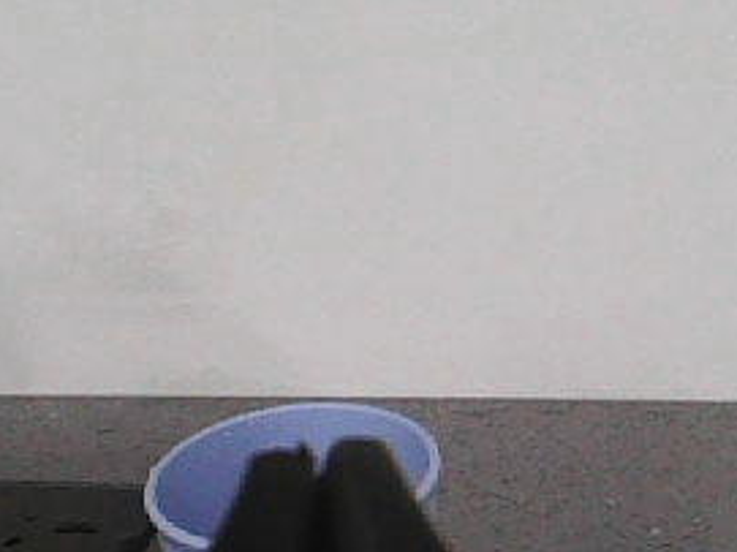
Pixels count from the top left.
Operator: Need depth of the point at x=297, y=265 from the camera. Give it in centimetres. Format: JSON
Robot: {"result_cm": 65.5}
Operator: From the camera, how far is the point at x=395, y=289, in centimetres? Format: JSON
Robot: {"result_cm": 64.9}
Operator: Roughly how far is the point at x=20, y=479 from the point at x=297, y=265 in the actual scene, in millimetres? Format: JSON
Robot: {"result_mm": 164}
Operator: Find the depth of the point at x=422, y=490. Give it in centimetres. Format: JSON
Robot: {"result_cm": 36.2}
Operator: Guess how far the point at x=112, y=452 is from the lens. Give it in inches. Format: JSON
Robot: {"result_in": 25.0}
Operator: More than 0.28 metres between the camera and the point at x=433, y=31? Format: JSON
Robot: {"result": true}
